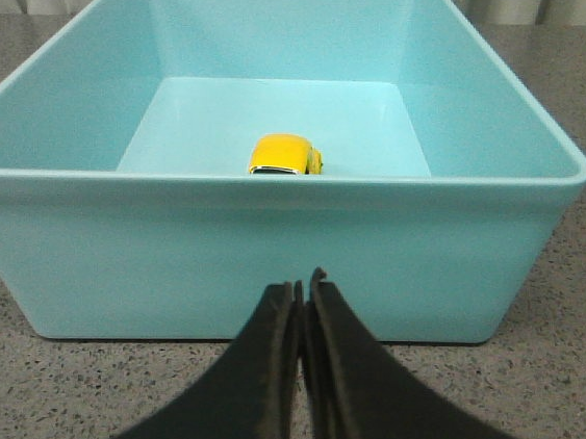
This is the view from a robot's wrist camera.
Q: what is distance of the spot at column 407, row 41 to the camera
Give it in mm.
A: 433 millimetres
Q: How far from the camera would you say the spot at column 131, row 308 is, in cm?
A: 22.4 centimetres
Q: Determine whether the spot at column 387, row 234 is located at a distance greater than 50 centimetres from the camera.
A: No
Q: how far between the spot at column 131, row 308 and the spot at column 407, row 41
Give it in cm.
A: 32.9 centimetres
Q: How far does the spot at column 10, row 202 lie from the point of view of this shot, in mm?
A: 182 millimetres
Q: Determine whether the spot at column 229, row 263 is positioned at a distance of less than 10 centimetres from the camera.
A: No
